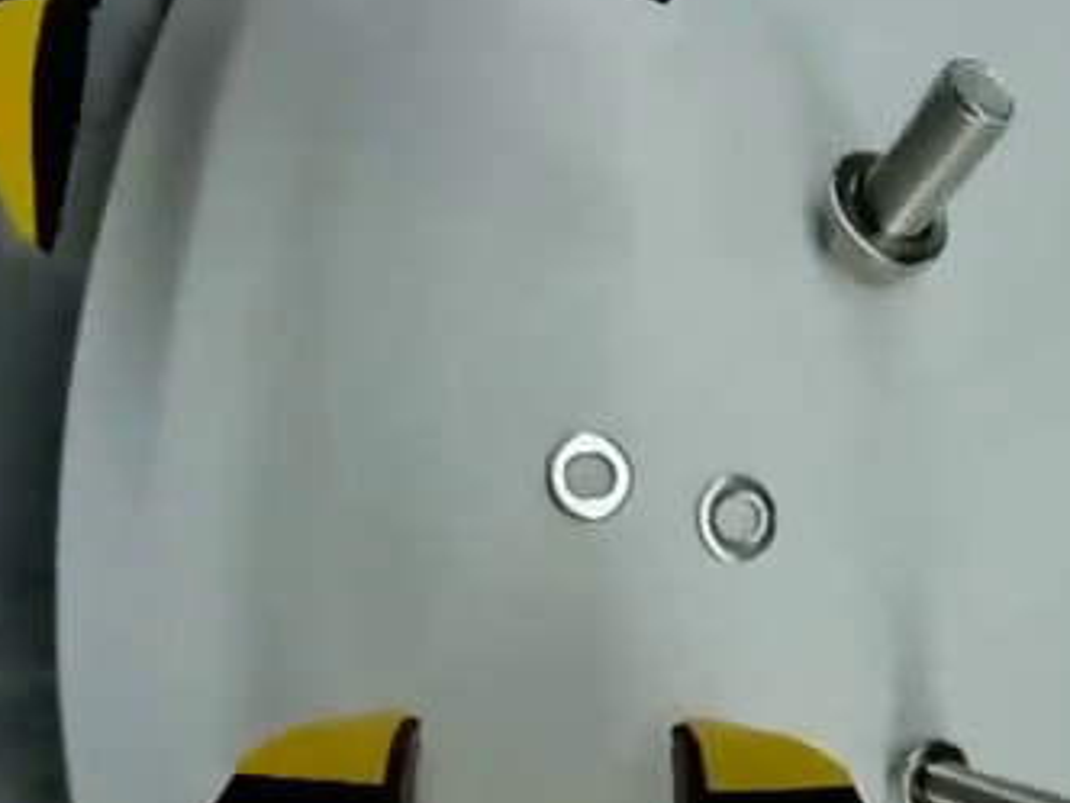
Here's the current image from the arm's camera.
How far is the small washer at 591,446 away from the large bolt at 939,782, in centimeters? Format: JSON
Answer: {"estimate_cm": 12}
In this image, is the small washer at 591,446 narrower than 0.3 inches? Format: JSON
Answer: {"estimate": false}
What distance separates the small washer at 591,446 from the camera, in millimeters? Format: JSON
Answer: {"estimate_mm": 159}
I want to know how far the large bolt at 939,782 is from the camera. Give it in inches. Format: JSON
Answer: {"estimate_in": 5}
